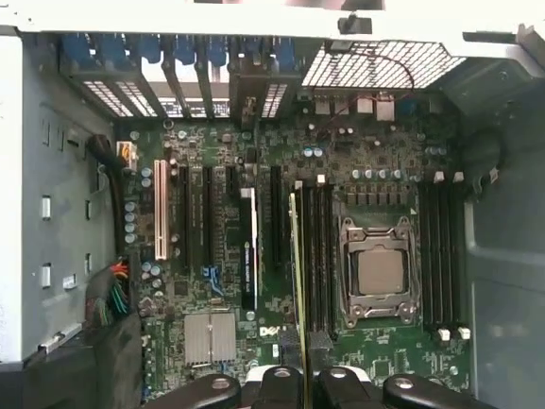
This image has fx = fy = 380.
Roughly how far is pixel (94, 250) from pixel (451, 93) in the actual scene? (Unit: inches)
about 12.4 inches

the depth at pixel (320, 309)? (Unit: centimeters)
about 34.4 centimeters

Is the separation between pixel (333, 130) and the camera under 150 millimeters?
no

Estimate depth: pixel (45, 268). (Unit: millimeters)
about 210 millimeters

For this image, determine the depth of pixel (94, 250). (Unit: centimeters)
about 28.5 centimeters

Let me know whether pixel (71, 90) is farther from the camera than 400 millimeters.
no

